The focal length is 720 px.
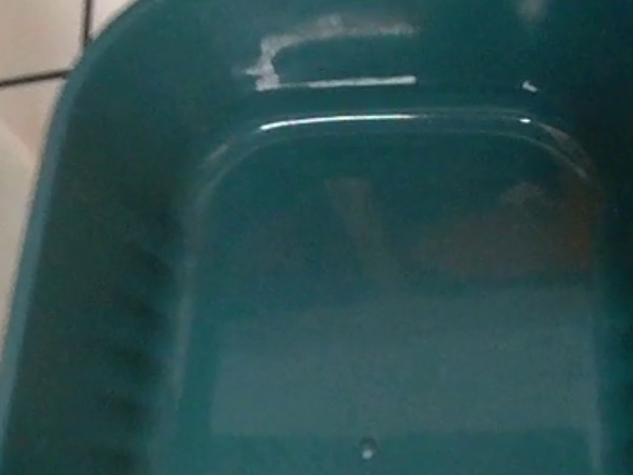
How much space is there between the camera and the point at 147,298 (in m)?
0.23

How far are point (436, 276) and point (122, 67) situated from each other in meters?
0.11

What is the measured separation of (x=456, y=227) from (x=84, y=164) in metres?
0.11

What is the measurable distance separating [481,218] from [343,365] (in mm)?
62

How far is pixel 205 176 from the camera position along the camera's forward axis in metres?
0.25

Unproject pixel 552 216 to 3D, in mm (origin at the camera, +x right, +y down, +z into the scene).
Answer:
(72, -6, 219)

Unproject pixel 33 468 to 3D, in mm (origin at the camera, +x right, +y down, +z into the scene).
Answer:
(-72, 58, 176)

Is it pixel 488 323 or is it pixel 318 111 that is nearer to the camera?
pixel 488 323

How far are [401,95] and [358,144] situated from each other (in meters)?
0.02

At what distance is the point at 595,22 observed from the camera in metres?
0.19

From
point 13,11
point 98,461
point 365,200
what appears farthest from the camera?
point 13,11

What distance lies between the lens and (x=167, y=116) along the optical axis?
22.4cm

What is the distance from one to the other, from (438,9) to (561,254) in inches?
3.12

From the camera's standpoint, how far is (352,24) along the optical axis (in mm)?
209

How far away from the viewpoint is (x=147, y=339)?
229mm

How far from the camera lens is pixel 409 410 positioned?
20.9cm

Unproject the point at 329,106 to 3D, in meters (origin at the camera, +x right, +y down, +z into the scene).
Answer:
(0.004, -0.042, 0.239)

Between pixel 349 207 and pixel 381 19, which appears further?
pixel 349 207

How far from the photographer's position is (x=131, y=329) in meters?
0.22

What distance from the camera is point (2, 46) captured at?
0.30 m

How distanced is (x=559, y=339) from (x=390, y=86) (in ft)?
0.31

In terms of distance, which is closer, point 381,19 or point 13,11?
point 381,19

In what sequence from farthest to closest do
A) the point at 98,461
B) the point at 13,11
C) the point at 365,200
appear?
the point at 13,11 > the point at 365,200 > the point at 98,461
